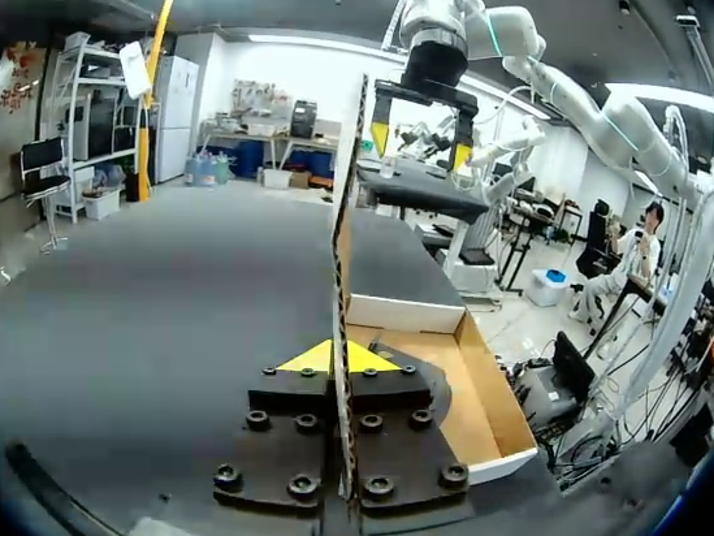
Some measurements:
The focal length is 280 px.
**Question:** What distance separates the box at [481, 406] from the camera in centimetres?
**Answer:** 22 centimeters

**Question:** Figure out the depth difference between the point at [198, 120] and the closer point at [420, 20]
Use centimetres.
**Answer:** 323 centimeters

**Question:** Give me the difference in range between the point at [545, 155] and the point at [122, 132], the first being farther. Use centimetres.
**Answer:** 275 centimeters

**Question:** What's the depth to the point at [236, 328] in centimetres?
**Answer:** 26 centimeters

**Question:** From the camera, how far is the point at [174, 215] in centimetres?
**Answer:** 47 centimeters

**Question:** I'm wondering how far the box at [481, 406] is from the point at [198, 120]. Use centimetres.
**Answer:** 491 centimeters

**Question:** From where this photo was taken, how far away is the point at [163, 56] in centimetres?
**Answer:** 220 centimeters

